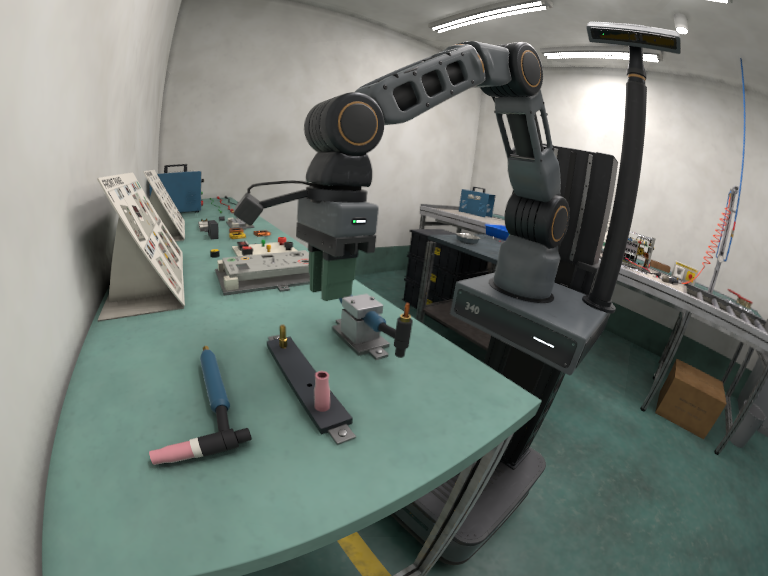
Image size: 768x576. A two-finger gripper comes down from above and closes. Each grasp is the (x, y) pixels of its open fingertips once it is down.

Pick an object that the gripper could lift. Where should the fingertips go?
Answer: [[278, 391], [331, 377]]

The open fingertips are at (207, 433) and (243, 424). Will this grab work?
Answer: Yes

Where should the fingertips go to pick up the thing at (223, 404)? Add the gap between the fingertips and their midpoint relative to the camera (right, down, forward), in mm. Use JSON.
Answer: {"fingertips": [[200, 402], [234, 393]], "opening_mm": 46, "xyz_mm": [-203, 134, 334]}

